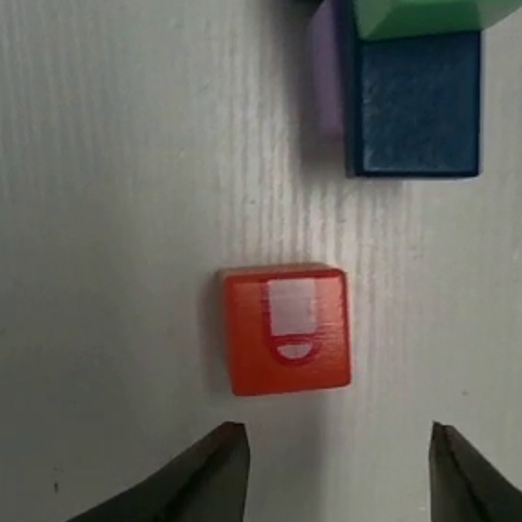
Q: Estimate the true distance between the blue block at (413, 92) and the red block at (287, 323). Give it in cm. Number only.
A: 6.0
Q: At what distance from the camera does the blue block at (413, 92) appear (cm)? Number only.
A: 15.3
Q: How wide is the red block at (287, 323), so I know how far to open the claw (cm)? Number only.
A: 2.9
